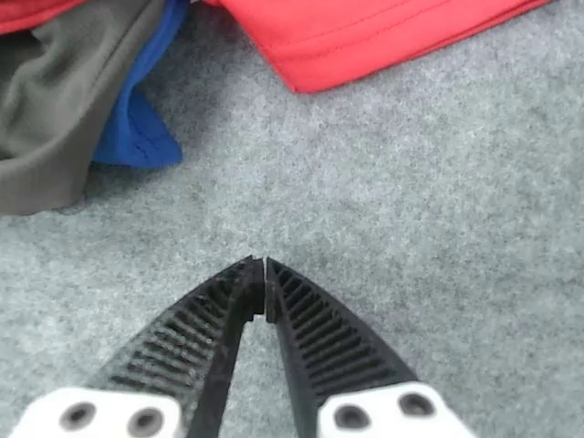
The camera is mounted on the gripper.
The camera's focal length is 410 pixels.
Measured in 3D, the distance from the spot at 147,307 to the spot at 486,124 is thirteen centimetres.
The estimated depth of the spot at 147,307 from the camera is fourteen centimetres.
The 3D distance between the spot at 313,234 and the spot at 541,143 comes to eight centimetres.
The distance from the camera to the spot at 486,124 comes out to fourteen centimetres.
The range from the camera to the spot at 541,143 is fourteen centimetres.
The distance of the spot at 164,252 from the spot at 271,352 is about five centimetres.
